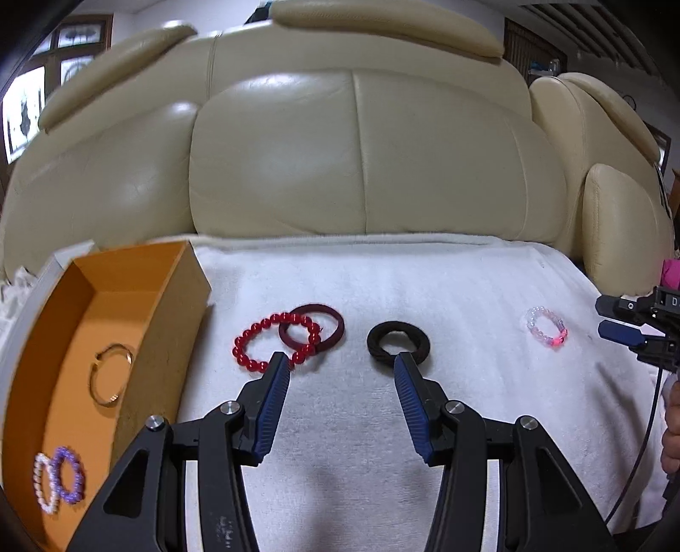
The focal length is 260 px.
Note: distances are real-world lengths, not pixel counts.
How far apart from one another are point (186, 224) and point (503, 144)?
0.511 m

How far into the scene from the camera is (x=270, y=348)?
19.9cm

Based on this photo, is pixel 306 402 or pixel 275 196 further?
pixel 275 196

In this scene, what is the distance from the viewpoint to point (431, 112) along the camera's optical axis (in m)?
0.285

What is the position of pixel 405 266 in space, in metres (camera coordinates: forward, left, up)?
(0.284, -0.073, 0.028)

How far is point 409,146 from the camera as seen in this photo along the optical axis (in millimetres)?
286

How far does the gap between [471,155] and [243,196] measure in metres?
0.316

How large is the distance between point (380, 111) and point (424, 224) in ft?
0.536

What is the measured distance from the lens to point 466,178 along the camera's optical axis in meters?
0.304

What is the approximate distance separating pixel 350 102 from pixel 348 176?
11.0cm

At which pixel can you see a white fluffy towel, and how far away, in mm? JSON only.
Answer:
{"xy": [382, 280], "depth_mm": 264}

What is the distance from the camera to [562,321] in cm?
22.2

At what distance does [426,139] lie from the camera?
287 mm

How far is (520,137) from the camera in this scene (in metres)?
0.313

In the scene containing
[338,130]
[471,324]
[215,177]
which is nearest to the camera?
[471,324]

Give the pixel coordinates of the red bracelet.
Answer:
(276,342)

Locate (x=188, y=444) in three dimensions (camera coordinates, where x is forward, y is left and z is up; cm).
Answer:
(6.2, 4.8, -4.9)

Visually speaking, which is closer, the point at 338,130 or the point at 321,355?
the point at 321,355

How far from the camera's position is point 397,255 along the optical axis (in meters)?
0.300

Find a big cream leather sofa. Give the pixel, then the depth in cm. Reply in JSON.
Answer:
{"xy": [352, 153], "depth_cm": 28.4}
